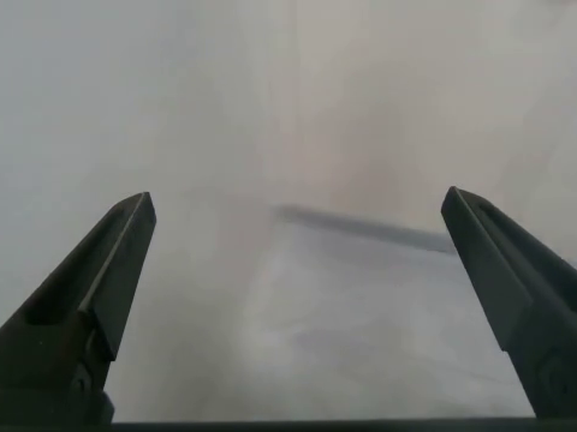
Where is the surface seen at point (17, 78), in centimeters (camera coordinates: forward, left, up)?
(28.0, 20.5, 10.4)

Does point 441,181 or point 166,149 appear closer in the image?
point 166,149

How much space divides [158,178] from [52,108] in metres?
0.16

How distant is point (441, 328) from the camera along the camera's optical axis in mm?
814

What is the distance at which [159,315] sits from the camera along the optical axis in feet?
1.74

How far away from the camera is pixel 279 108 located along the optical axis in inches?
28.16

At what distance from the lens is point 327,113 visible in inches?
27.25

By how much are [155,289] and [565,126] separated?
634 millimetres

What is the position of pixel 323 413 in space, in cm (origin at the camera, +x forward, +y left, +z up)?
(72.0, -6.4, -37.1)

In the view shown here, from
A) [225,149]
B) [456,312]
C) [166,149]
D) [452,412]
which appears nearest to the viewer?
[166,149]

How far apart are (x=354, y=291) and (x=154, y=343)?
0.48 m

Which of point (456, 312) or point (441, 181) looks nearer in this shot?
point (441, 181)

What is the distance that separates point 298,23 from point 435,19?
19.6 centimetres

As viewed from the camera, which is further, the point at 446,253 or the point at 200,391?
the point at 446,253

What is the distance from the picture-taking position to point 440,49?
1.838 ft

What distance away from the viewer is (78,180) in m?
0.35

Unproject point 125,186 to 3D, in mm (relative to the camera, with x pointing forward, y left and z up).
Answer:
(411, 177, 32)

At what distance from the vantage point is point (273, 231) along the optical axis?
89.4 cm

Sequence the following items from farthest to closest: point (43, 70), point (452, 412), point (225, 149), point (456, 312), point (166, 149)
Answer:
point (456, 312) → point (452, 412) → point (225, 149) → point (166, 149) → point (43, 70)

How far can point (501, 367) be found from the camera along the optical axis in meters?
0.76

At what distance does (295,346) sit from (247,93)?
1.675 ft

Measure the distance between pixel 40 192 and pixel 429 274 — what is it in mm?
800

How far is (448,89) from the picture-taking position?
0.60 m
